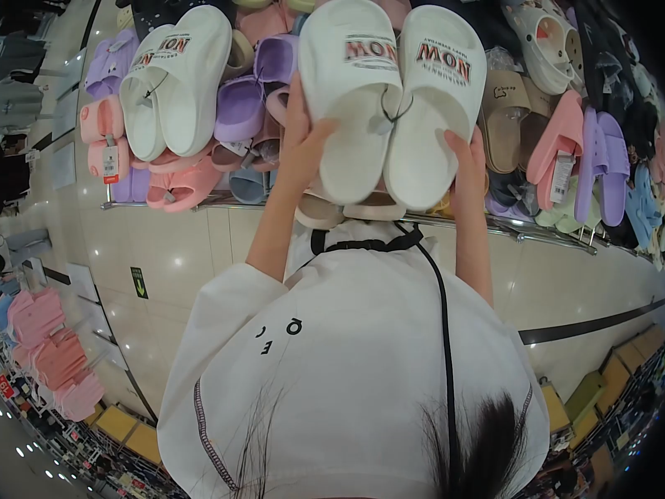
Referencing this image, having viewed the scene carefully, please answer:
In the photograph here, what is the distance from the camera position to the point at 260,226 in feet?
1.005

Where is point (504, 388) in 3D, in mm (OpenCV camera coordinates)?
(151, 115, 157)

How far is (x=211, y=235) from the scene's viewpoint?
1.452 m

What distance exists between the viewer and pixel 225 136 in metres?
0.360

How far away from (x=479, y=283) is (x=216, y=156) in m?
0.527

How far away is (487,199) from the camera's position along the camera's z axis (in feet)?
1.872

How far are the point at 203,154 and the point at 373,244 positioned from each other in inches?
15.68

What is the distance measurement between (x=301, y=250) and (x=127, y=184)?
55.5 cm

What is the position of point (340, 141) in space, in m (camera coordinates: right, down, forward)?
(0.012, -0.129, 0.288)

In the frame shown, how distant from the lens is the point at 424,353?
186 millimetres

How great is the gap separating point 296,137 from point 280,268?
174 mm

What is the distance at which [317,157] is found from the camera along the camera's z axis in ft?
0.876

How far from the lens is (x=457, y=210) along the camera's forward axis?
0.291m

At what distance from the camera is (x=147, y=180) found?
525 mm

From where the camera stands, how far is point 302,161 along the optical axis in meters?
0.267

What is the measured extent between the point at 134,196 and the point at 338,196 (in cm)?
59.2

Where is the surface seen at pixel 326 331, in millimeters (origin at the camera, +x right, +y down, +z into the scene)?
(-4, 66, 198)
